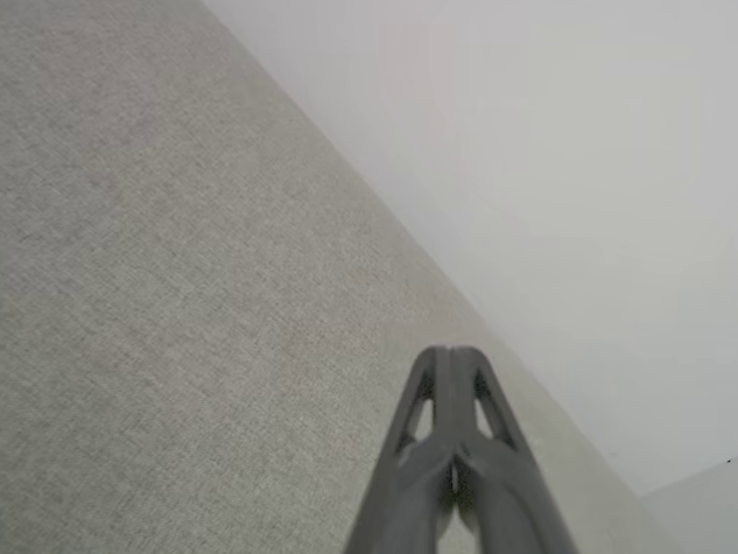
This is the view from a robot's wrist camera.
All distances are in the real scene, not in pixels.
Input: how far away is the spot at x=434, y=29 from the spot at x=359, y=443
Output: 428 mm
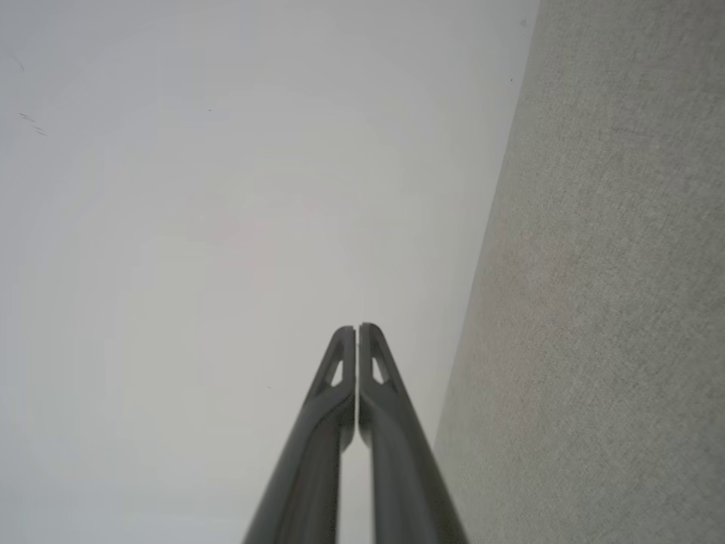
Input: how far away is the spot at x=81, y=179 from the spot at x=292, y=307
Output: 358 mm
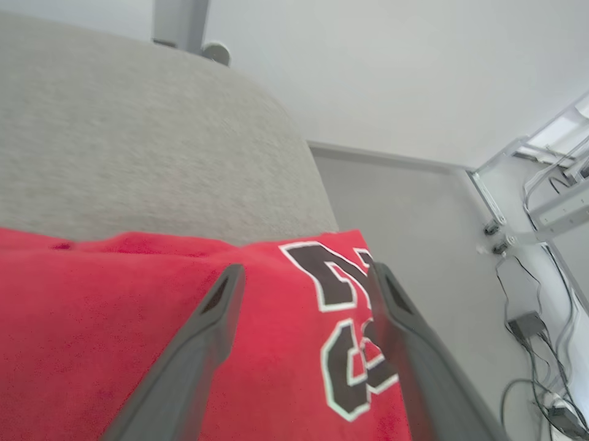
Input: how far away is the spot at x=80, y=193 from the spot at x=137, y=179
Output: 33 mm
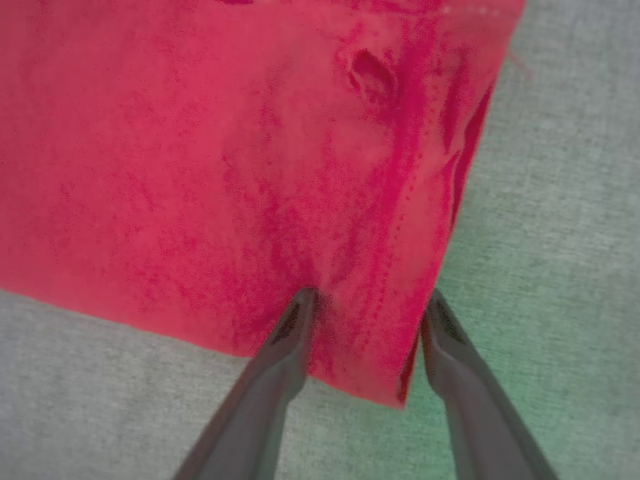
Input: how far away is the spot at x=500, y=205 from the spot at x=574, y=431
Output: 76 mm
